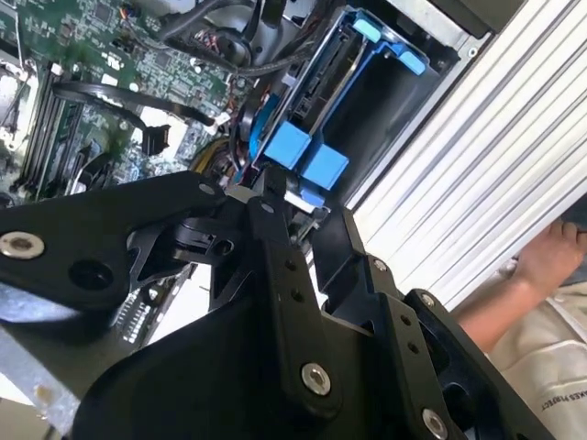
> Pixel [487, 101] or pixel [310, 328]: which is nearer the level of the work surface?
Pixel [487, 101]
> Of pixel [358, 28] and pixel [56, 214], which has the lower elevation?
Pixel [358, 28]
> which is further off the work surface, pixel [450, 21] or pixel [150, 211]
Pixel [150, 211]
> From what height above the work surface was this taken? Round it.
About 37cm
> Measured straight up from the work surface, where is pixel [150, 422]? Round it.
About 34cm
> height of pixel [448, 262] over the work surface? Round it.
About 0cm
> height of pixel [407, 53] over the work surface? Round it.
About 15cm
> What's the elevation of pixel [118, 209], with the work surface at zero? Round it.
About 30cm
